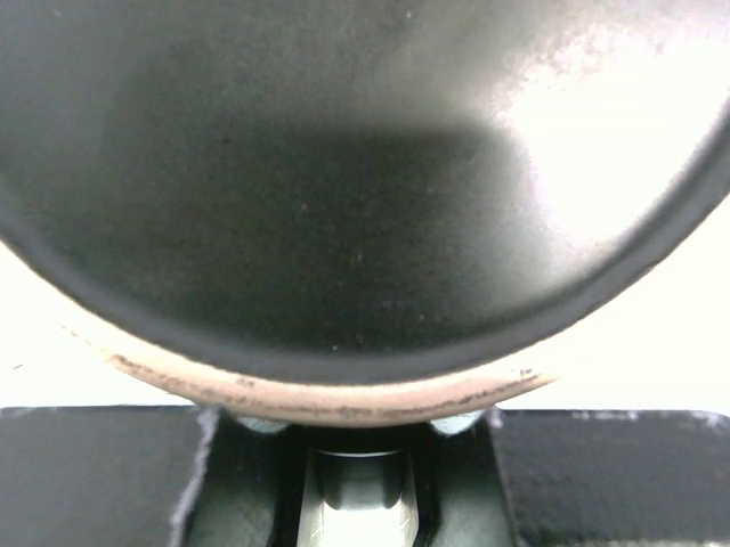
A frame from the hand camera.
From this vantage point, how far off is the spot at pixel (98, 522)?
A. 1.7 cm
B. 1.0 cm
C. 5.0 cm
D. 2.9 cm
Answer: D. 2.9 cm
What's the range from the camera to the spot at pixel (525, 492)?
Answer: 3.0 cm
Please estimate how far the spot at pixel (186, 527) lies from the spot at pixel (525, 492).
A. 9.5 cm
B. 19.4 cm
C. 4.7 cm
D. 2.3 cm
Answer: D. 2.3 cm
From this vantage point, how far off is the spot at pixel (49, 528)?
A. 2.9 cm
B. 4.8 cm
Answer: A. 2.9 cm
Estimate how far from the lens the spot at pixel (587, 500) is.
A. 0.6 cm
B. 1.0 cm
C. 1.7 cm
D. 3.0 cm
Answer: D. 3.0 cm
